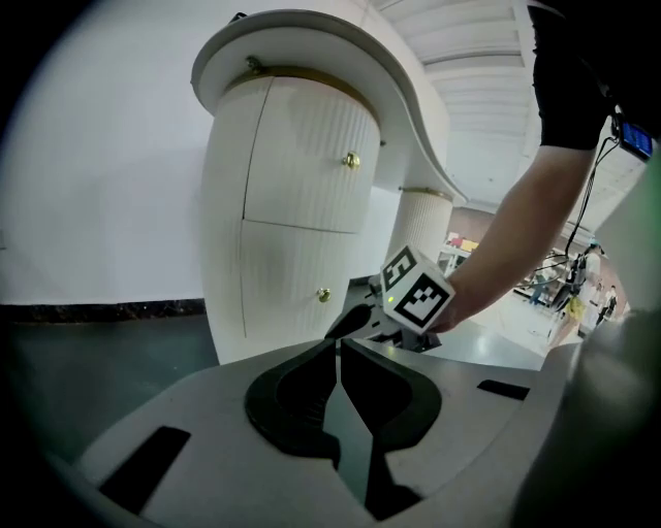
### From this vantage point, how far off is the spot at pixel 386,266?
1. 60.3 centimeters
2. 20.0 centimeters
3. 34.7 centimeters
2

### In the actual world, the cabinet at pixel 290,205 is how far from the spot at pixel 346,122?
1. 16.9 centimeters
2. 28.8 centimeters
1

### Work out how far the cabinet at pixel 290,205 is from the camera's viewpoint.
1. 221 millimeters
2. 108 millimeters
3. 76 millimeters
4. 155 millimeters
1

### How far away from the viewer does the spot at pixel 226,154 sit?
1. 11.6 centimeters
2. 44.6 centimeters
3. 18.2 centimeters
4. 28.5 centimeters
3

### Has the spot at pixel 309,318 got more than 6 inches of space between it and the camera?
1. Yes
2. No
1

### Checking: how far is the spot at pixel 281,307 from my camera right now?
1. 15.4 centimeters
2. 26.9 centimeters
2

